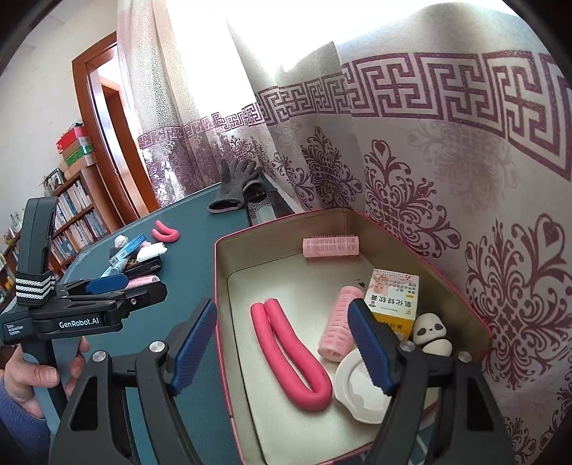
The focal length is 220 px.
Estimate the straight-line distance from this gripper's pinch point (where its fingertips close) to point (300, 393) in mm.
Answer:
74

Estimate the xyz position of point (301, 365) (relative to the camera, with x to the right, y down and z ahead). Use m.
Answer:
(0.016, 0.098, 0.159)

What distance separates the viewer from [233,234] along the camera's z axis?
25.9cm

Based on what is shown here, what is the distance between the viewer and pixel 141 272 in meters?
0.322

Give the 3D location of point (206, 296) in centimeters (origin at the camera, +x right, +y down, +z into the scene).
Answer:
(-10.4, 7.2, 28.5)

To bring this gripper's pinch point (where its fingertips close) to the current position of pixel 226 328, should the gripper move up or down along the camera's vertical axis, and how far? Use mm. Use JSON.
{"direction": "down", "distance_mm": 37}

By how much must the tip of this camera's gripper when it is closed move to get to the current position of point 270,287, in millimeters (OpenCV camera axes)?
(-15, 15, 131)

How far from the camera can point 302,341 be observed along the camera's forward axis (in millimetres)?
192

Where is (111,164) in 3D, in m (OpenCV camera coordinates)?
(-1.262, -0.589, 1.181)

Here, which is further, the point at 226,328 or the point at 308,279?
the point at 308,279

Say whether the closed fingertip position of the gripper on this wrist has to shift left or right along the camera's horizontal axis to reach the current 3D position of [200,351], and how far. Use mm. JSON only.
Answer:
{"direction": "left", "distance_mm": 37}

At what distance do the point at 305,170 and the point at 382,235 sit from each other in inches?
5.52

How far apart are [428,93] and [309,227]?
217 millimetres

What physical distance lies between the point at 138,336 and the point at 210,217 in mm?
308

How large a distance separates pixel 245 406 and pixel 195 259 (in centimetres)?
28.1

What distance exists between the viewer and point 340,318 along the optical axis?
6.89 inches

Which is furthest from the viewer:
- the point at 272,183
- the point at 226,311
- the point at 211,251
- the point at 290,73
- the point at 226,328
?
the point at 272,183

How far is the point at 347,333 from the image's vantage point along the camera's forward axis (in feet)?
0.533

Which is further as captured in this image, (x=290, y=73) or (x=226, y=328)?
(x=290, y=73)

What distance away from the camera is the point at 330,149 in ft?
0.920

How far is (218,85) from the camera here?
54.3cm

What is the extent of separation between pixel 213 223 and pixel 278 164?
0.618 feet

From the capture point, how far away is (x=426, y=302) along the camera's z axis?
0.556 ft

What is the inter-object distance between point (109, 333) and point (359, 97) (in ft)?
1.497

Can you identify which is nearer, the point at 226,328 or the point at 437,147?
the point at 437,147

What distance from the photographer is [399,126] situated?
5.06 inches

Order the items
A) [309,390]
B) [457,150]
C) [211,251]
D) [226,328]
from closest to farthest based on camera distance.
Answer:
1. [457,150]
2. [309,390]
3. [226,328]
4. [211,251]
